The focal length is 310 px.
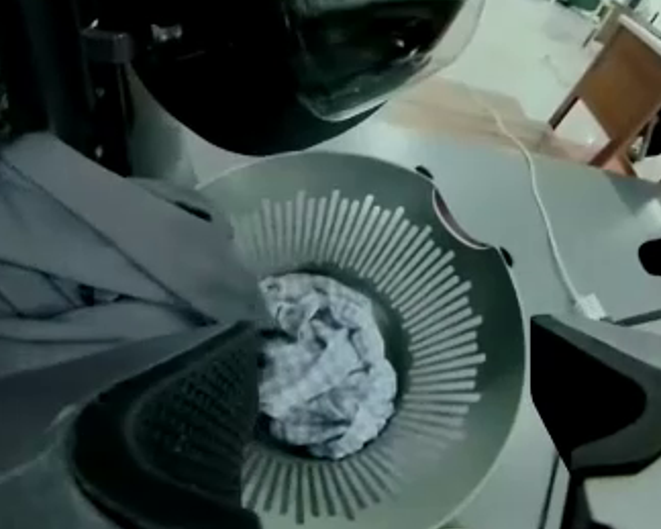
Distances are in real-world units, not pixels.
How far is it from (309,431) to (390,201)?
327 mm

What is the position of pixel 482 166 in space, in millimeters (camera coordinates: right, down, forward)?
(398, -245, 716)

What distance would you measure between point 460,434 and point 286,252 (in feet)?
1.045

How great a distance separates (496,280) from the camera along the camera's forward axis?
284 mm

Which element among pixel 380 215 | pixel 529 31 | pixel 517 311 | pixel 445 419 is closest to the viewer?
pixel 517 311

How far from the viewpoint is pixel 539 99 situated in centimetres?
144.6

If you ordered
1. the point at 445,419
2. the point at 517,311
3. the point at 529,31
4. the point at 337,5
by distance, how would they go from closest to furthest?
1. the point at 337,5
2. the point at 517,311
3. the point at 445,419
4. the point at 529,31

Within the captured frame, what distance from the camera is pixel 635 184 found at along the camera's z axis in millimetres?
804

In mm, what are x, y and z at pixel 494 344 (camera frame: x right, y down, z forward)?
(156, 86, 285)

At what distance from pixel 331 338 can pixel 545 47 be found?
327.2 centimetres

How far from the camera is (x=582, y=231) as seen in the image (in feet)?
2.180

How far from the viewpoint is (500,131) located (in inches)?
37.77

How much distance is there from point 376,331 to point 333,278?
112mm

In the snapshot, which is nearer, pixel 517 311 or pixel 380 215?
pixel 517 311

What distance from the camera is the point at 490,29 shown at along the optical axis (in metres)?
1.900

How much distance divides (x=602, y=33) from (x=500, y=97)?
292.0 centimetres

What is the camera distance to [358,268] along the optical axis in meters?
0.501

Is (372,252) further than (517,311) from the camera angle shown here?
Yes

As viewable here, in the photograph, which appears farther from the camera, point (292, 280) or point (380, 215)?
point (292, 280)

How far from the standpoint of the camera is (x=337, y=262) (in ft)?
1.667

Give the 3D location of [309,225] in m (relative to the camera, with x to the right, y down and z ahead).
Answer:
(-0.029, -0.050, 0.410)

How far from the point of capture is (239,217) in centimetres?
33.7

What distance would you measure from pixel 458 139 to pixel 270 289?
627mm
